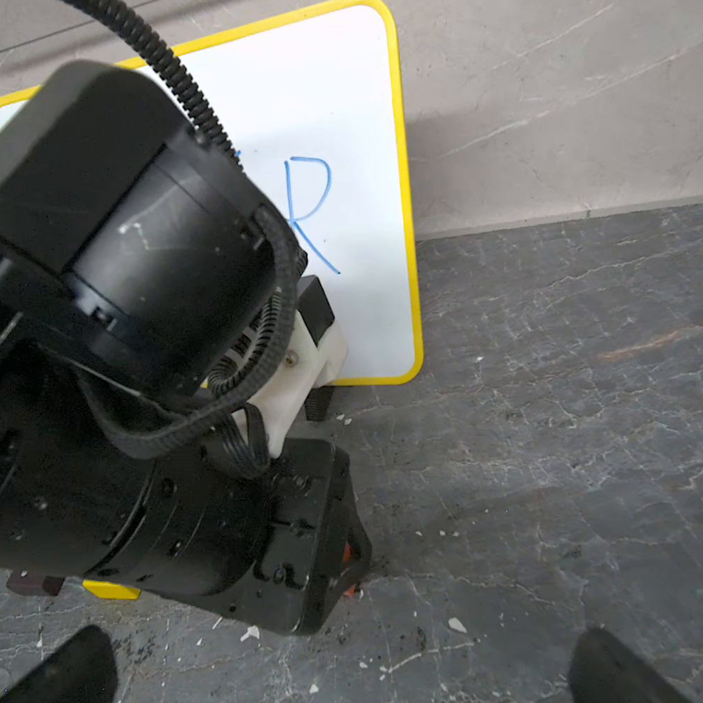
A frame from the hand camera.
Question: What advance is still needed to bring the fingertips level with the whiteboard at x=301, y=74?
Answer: I'd say 24.9 cm.

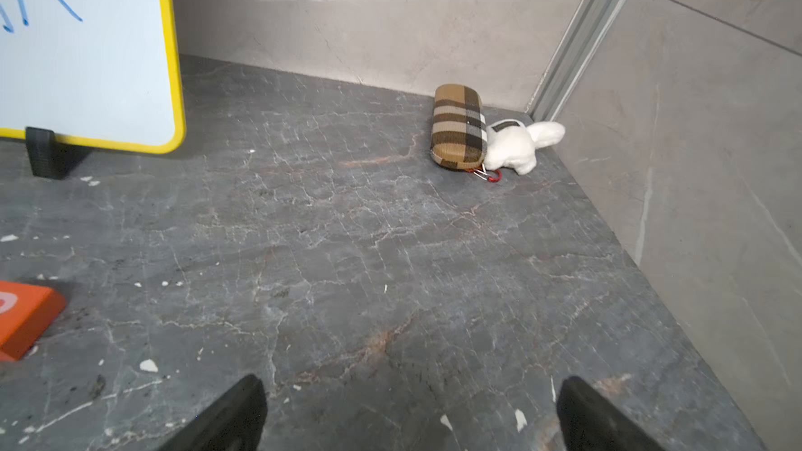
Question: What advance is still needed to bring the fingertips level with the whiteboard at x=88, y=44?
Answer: I'd say 15.7 cm.

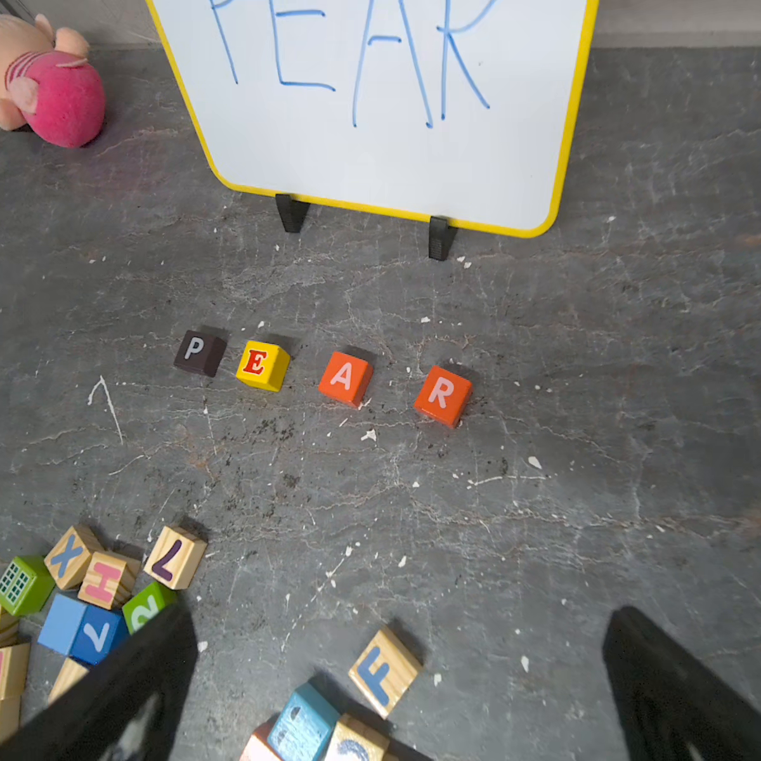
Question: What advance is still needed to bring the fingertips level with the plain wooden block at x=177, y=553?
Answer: I'd say 14.7 cm.

